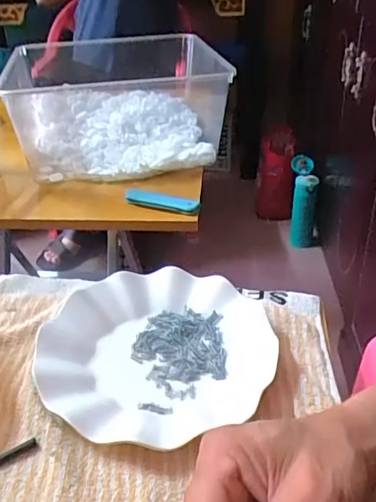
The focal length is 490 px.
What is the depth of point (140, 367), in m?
0.387
